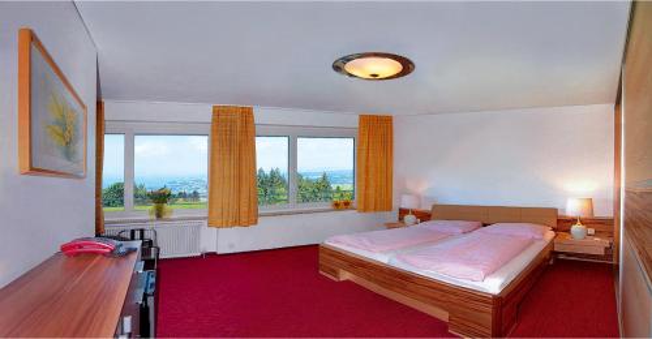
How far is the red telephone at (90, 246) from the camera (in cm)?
170.8
